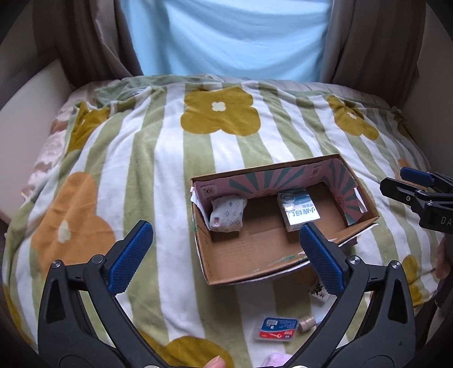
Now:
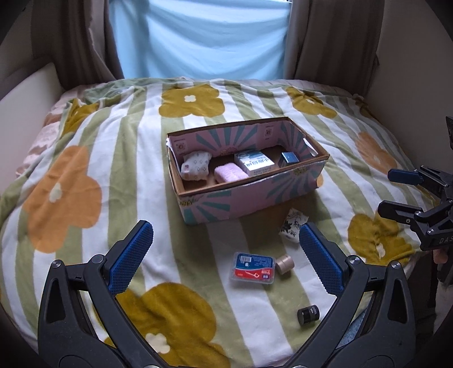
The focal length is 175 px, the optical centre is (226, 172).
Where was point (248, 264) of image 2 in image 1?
[273, 326]
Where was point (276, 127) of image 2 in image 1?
[324, 165]
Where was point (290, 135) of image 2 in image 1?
[338, 176]
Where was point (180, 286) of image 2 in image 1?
[204, 341]
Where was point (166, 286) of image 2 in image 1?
[190, 339]
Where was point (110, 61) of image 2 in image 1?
[124, 53]
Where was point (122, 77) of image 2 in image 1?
[138, 71]
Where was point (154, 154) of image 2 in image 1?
[175, 191]
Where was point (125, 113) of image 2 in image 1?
[140, 125]
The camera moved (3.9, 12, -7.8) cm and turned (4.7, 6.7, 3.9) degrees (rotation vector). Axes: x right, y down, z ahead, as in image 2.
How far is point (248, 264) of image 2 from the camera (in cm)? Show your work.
In image 1: (273, 326)
Lens distortion: too large to triangulate
Depth by eye ≈ 27.1 cm
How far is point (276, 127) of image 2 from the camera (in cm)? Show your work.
In image 1: (324, 165)
Lens distortion: too large to triangulate
Depth by eye ≈ 43.5 cm
